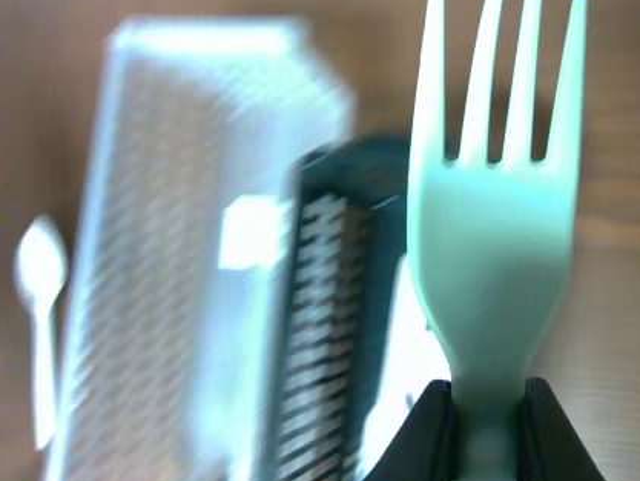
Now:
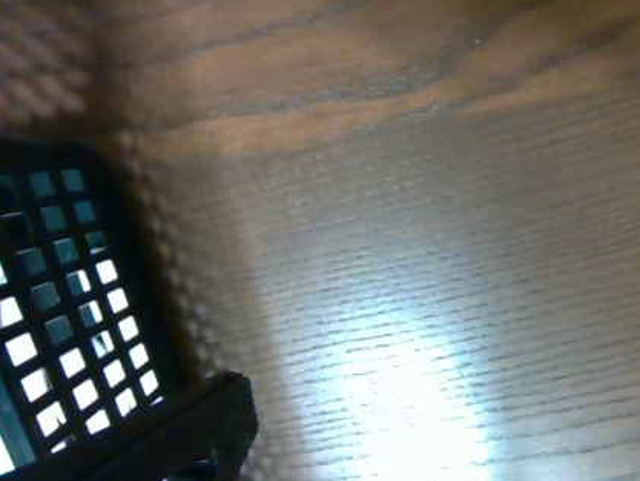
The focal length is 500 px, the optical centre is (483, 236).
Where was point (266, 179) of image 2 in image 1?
[613, 262]
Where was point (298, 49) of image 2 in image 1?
out of view
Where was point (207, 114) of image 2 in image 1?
[590, 212]
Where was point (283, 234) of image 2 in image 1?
[611, 301]
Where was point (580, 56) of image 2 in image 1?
out of view
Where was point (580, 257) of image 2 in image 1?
out of view
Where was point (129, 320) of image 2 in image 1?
hidden
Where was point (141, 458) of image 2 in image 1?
on the gripper
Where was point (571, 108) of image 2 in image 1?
out of view
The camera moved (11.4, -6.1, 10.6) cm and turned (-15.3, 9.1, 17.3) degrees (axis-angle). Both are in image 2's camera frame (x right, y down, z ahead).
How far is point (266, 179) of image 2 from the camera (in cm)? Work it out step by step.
Same point in image 1: (613, 262)
Lens distortion: small
Without the rotation = (613, 262) rotated by (15.3, -9.1, -17.3) degrees = (516, 101)
Shift in x = 516 - 266 = 250 px
Pixels from centre = 516 - 483 = 33 px
Depth = (focal length * move right - pixels from centre * move ahead) / shift = (500 * 11.4 - 33 * 10.6) / 250 = (5700 - 349.8) / 250 = 5350.2 / 250 = 21.4 cm
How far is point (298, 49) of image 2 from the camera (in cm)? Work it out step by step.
Same point in image 1: out of view, so can't triangulate
Depth by eye ~ 20.1 cm
